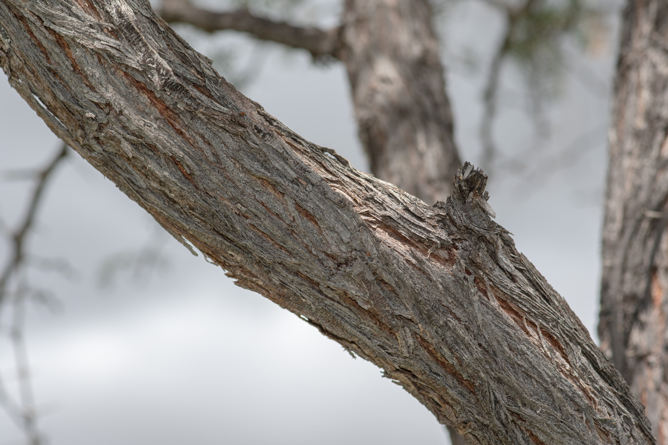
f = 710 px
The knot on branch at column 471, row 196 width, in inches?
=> The knot on branch at column 471, row 196: about 1.3 in.
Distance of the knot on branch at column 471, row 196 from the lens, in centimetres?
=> I'd say 44.5 cm.
